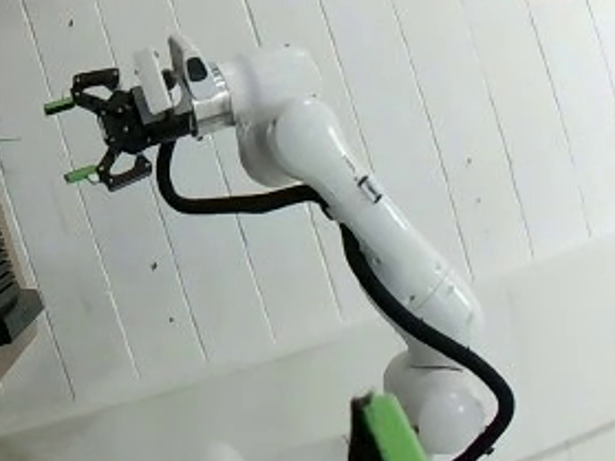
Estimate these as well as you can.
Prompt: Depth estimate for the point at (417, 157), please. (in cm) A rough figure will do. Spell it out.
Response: Two hundred ten centimetres.

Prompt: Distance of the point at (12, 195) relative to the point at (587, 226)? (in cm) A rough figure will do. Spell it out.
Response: One hundred sixty centimetres.

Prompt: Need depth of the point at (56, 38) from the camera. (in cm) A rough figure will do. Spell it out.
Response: One hundred ninety-six centimetres.

